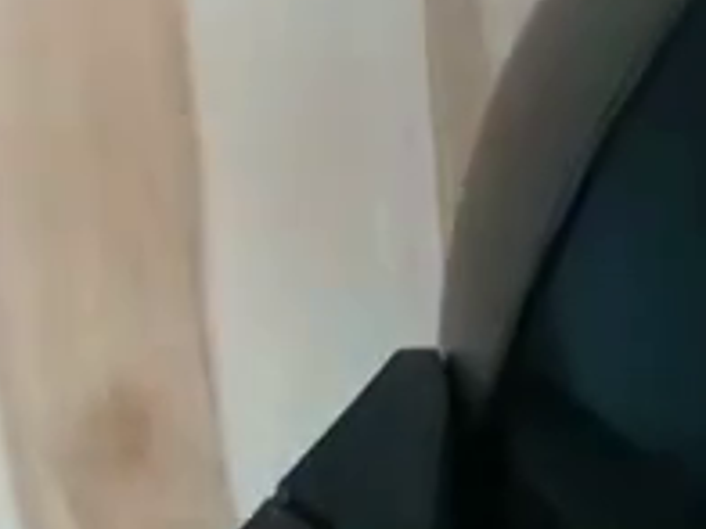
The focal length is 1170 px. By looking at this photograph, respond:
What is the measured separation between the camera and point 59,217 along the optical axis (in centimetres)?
21.2

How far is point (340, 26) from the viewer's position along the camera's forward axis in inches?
8.34

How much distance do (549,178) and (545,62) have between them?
0.68 inches

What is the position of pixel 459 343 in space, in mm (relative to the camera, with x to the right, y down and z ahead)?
(9, 7, 103)

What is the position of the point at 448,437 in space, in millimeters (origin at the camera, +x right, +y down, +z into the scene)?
(7, 13, 87)

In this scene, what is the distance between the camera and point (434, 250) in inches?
8.86

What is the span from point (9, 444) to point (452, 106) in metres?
0.105

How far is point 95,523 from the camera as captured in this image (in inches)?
8.97

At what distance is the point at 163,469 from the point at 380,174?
71 mm

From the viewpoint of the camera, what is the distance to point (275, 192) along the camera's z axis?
0.217m

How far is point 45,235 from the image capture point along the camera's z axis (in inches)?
8.37

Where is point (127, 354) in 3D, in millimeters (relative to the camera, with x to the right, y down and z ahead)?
(-42, 17, 221)

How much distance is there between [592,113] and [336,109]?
0.127 meters

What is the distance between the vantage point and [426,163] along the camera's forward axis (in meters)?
0.221

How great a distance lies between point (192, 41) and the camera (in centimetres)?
20.8

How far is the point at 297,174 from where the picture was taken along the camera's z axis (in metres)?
0.217
